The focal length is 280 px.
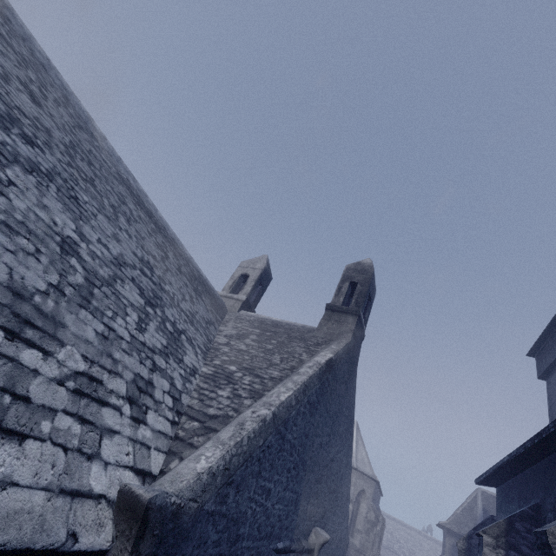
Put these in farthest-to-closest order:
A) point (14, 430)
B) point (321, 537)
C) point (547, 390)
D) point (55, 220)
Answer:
1. point (547, 390)
2. point (321, 537)
3. point (55, 220)
4. point (14, 430)

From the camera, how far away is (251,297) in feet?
47.8

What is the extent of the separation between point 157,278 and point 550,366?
61.5 feet

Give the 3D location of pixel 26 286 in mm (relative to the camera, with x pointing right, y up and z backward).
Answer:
(-2603, -85, -2877)

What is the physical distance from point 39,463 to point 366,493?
30720mm

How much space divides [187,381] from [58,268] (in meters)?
3.04

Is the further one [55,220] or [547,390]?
[547,390]

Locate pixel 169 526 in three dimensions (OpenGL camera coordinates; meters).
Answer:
(-1.03, -2.37, -2.65)

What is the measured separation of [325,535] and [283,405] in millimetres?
6096

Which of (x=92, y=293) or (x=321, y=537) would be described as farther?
(x=321, y=537)

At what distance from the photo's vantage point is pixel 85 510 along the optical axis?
7.68 ft

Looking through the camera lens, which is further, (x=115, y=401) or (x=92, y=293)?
(x=92, y=293)

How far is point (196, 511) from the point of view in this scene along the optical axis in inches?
116

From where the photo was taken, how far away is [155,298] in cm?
586

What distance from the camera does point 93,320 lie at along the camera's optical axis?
362cm

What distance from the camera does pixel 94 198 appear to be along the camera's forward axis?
533 centimetres

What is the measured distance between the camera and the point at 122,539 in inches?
95.8

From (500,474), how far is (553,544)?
22.8ft

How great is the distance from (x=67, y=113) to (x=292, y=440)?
8.79 metres

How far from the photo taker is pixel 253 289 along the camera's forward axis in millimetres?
14109

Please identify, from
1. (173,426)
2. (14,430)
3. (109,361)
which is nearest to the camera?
(14,430)

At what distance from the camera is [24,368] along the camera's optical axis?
2443 millimetres

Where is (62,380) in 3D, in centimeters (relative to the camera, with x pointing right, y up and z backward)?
(-213, -101, -276)
